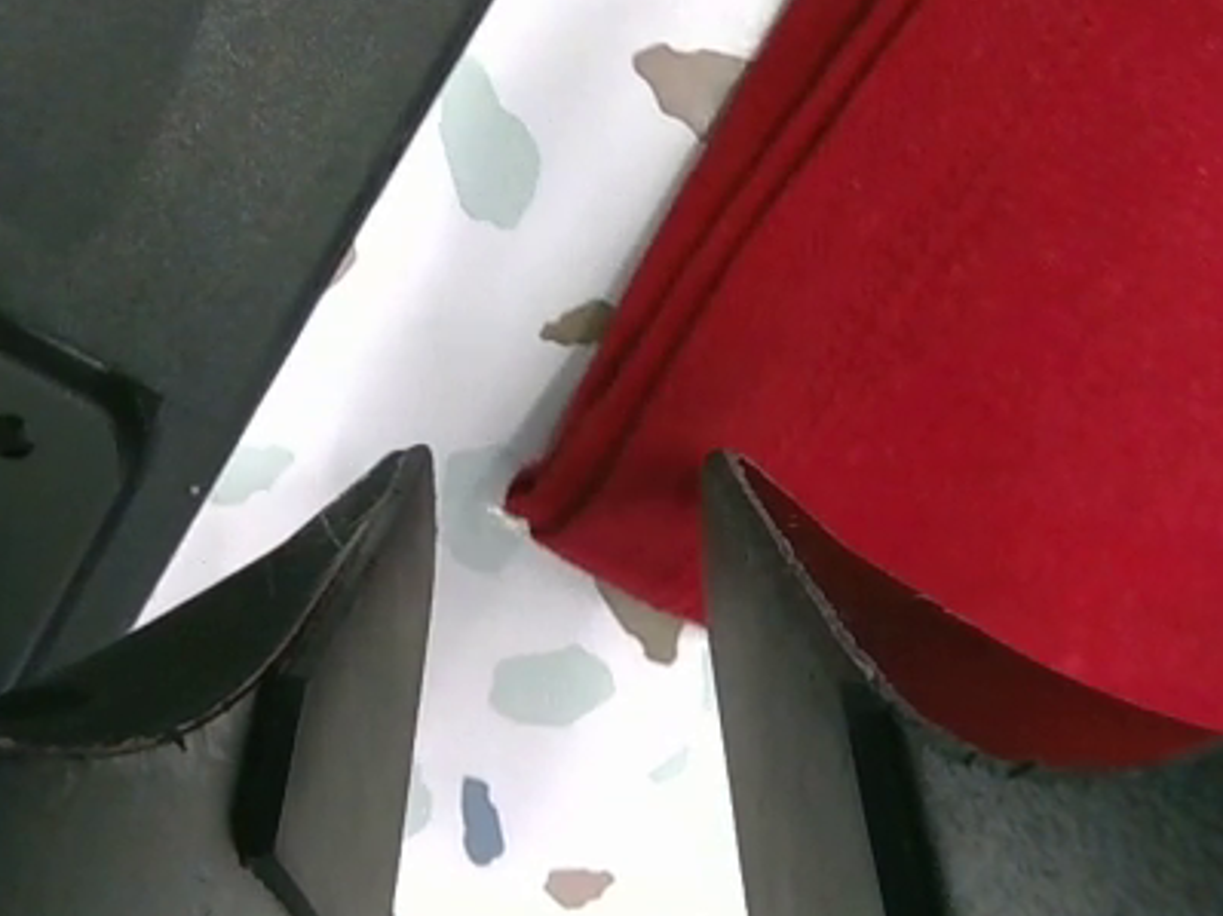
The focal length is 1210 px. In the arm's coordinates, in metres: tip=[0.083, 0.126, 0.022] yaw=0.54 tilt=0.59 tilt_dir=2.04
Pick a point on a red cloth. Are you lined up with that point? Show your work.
Red cloth: at (1089, 255)
Where the gripper would land: (557, 436)
Error right in the image ≈ 0.072 m
Error up in the image ≈ 0.025 m
Image right, in the arm's axes = (cos(yaw), sin(yaw)) = (cos(0.54), sin(0.54)) = (0.858, 0.514)
Image up, in the arm's axes = (-sin(yaw), cos(yaw)) = (-0.514, 0.858)
Move = error right · image right + error up · image up = 0.072 · (0.858, 0.514) + 0.025 · (-0.514, 0.858) = (0.049, 0.058) m
Target = tip + move = (0.083, 0.126) + (0.049, 0.058) = (0.132, 0.184) m
Length of the move = √(0.049² + 0.058²) = 0.076 m
Lined up (within 0.02 m)? 0.076 ≥ 0.02, so no
